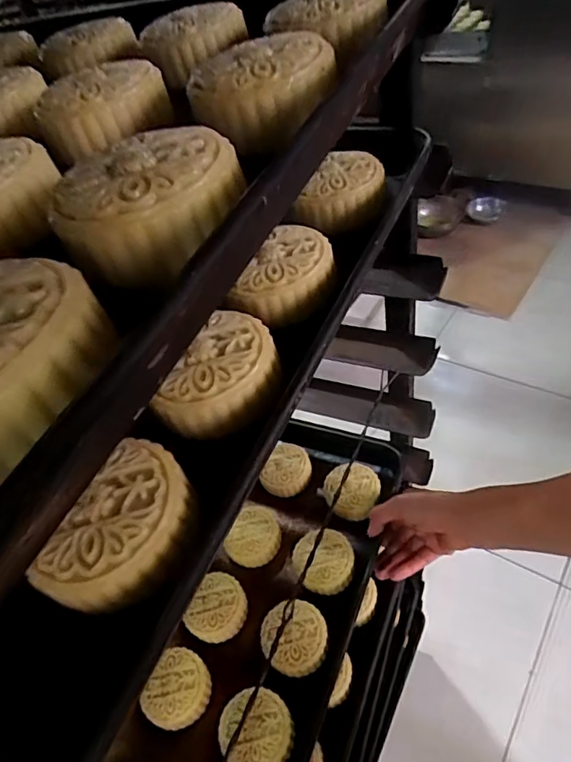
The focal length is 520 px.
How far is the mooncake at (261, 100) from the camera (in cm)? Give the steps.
Edge pixels: (187, 83), (333, 83)
Physical span ≈ 6.4 cm
Span in pixels = 333 − 187 = 146 px
Depth = focal length × physical span ÷ span in pixels = 520 × 6.4 ÷ 146 = 22.8 cm
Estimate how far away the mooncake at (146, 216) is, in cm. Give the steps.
Edge pixels: (53, 191), (245, 191)
Physical span ≈ 6.5 cm
Span in pixels = 245 − 53 = 192 px
Depth = focal length × physical span ÷ span in pixels = 520 × 6.5 ÷ 192 = 17.6 cm
